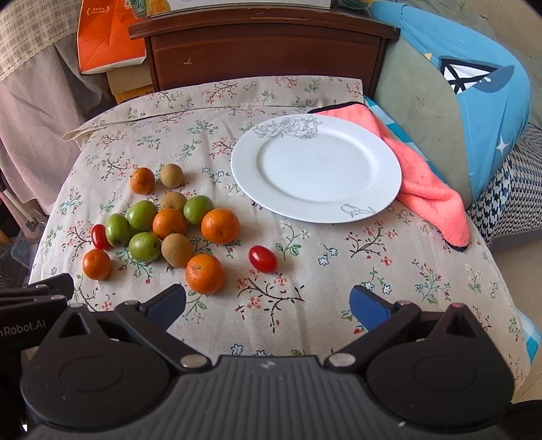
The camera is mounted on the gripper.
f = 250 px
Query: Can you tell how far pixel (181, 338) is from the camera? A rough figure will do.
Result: 18 centimeters
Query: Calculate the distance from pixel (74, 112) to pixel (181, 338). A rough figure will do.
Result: 55 centimeters
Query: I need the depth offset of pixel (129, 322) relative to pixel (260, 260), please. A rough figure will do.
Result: -13 centimeters
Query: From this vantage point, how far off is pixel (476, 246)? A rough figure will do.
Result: 24 centimeters
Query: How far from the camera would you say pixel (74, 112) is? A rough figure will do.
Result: 40 centimeters
